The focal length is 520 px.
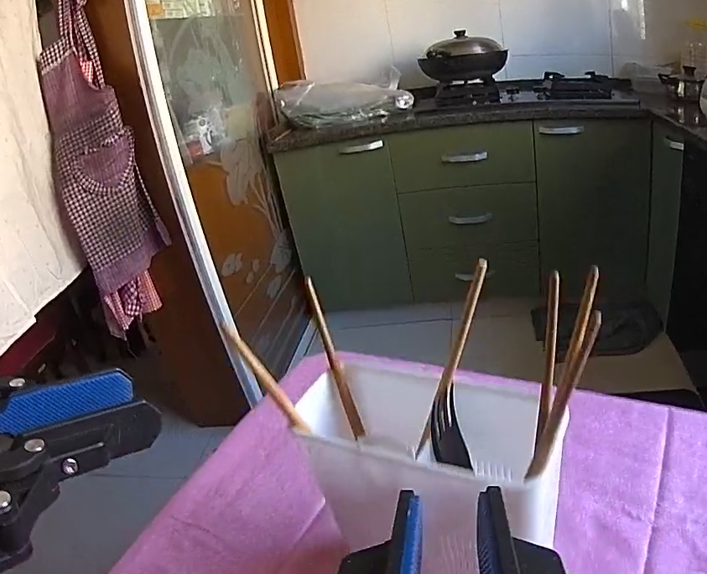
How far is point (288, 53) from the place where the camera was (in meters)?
1.987

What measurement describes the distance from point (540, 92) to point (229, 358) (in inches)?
53.46

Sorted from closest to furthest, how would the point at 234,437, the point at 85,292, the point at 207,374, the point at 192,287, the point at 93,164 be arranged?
1. the point at 234,437
2. the point at 93,164
3. the point at 192,287
4. the point at 207,374
5. the point at 85,292

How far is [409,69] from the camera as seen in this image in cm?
201.4

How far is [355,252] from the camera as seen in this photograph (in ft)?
6.188

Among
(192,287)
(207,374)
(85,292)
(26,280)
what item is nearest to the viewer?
(26,280)

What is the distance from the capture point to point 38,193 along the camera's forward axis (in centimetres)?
113.4

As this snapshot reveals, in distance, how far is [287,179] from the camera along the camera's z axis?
5.851 feet

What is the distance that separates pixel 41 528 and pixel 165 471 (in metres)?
0.544

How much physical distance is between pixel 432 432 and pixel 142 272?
1264 millimetres

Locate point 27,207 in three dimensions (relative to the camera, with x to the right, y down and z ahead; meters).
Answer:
(-0.813, -0.234, 1.092)

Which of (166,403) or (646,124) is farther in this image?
(166,403)

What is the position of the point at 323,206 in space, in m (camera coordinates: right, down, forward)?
(-0.110, -0.285, 1.814)

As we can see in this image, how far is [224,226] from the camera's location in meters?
1.469

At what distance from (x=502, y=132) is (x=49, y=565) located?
199.6 cm

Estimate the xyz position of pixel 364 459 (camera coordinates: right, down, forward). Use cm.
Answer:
(0.4, 8.5, 24.5)

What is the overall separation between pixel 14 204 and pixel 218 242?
59.7 centimetres

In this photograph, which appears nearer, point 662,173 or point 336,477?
point 336,477

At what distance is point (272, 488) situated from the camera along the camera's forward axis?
44.0cm

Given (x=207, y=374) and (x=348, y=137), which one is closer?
(x=207, y=374)

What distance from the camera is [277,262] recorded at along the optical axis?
180.0 centimetres

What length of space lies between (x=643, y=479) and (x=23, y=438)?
41.4cm

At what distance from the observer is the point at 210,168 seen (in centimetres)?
141.8
